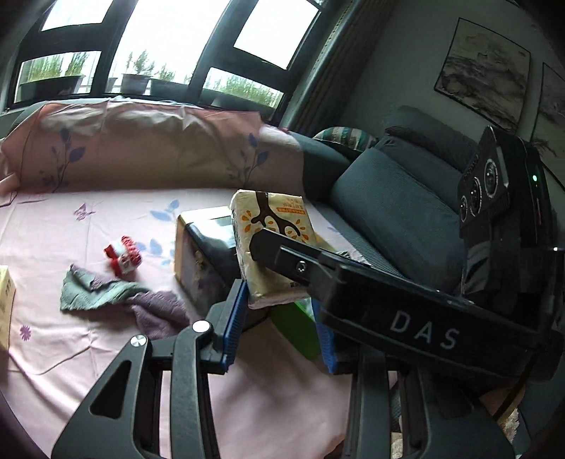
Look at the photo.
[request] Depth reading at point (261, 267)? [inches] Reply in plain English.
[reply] The camera's distance to point (261, 267) comes out to 4.4 inches.
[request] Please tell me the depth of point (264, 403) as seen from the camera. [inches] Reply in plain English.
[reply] Point (264, 403) has a depth from the camera of 8.2 inches.
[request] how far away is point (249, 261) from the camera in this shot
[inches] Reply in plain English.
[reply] The camera is separated from point (249, 261) by 4.5 inches.
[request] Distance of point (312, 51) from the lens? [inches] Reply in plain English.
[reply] In camera coordinates, point (312, 51) has a depth of 44.2 inches.
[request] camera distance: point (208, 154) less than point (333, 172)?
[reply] yes
